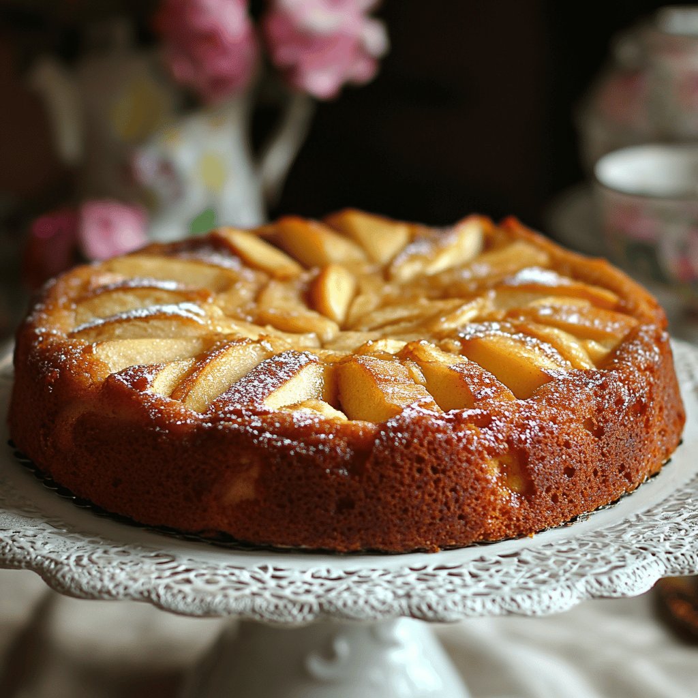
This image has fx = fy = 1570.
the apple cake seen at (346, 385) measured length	9.0 inches
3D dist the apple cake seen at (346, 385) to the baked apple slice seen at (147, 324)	3.4 inches
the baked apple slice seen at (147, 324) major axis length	2.0 inches
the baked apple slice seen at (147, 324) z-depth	23.0 inches
